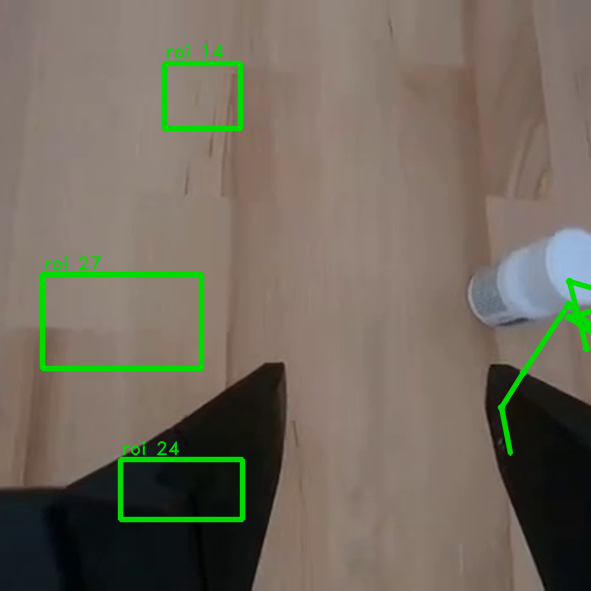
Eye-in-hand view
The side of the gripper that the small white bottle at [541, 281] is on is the right.
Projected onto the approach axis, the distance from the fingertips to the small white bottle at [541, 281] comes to 4.7 inches.
